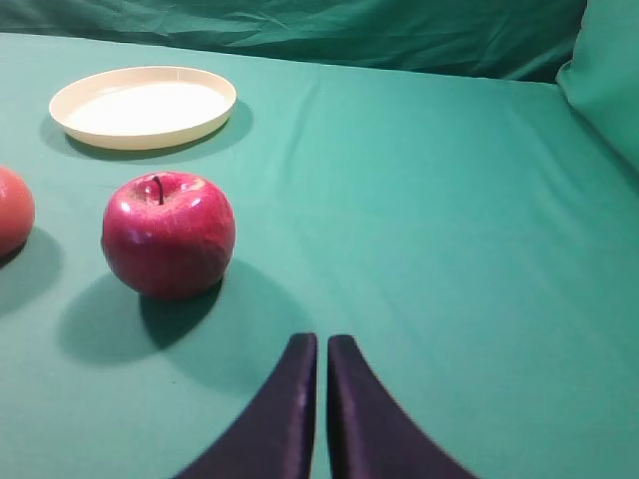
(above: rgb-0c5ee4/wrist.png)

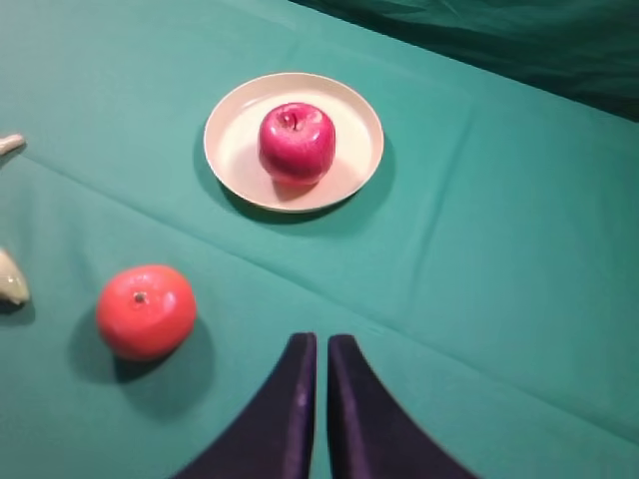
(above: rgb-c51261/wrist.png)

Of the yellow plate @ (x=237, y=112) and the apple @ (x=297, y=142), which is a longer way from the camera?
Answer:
yellow plate
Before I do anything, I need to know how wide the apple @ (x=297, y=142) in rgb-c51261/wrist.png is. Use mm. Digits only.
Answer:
70
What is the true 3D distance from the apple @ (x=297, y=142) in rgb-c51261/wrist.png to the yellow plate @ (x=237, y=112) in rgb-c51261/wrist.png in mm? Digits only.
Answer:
129
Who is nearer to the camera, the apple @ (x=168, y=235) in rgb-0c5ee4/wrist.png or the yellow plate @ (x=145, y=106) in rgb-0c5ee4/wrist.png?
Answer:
apple
